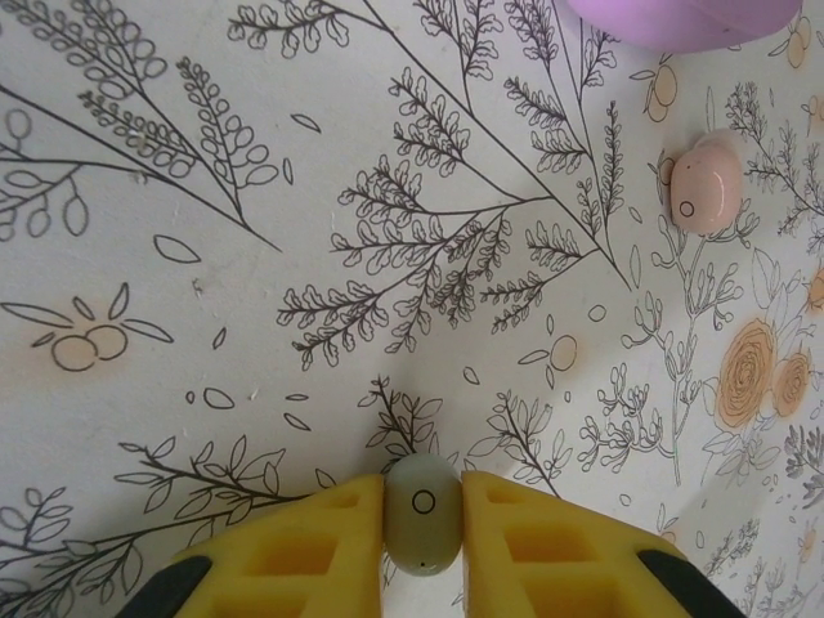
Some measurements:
Query: To put the pale green earbud seen at (x=421, y=514) where the pink earbud seen at (x=704, y=184) is, should it go right or left in the photo?
Result: Right.
Query: Determine if the floral worktop seen at (x=258, y=258) sits right or left of the pale green earbud seen at (x=421, y=514) in the picture.
Result: Left.
Query: With respect to the floral worktop seen at (x=258, y=258), where is the pink earbud seen at (x=704, y=184) in depth from the camera: closer or farther?
Result: Farther.
Query: If the robot picked up the pink earbud seen at (x=704, y=184) and carried it over to the pale green earbud seen at (x=421, y=514), would it move up or down in the image?
Result: Down.
Query: Relative to the pale green earbud seen at (x=421, y=514), is the floral worktop seen at (x=258, y=258) up or down in the image?
Result: Up.
